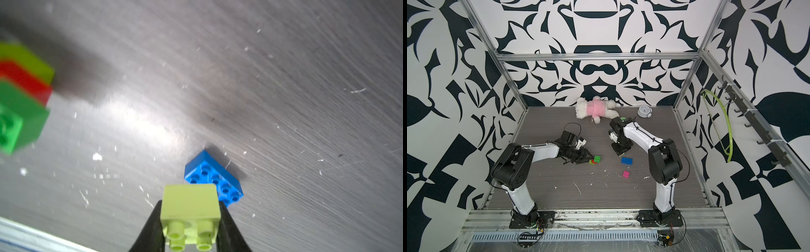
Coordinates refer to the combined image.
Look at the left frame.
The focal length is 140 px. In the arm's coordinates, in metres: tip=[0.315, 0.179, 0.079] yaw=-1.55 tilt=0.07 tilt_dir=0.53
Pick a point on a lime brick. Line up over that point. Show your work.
Lime brick: at (190, 195)
Spot straight below the gripper: (195, 207)
Gap right in the picture ≈ -0.003 m
Gap up in the picture ≈ 0.015 m
Picture right, in the arm's axes = (cos(yaw), sin(yaw)) = (cos(-1.55), sin(-1.55)) = (0.021, -1.000)
Picture up, in the arm's axes = (-sin(yaw), cos(yaw)) = (1.000, 0.021)
Move = gap right × picture right + gap up × picture up = -0.003 × (0.021, -1.000) + 0.015 × (1.000, 0.021) = (0.015, 0.003) m
New position = tip + move = (0.315, 0.179) + (0.015, 0.003) = (0.330, 0.182) m
Length of the move = √(0.015² + 0.003²) = 0.015 m
Already lined up (within 0.02 m)? 0.015 < 0.02, so yes
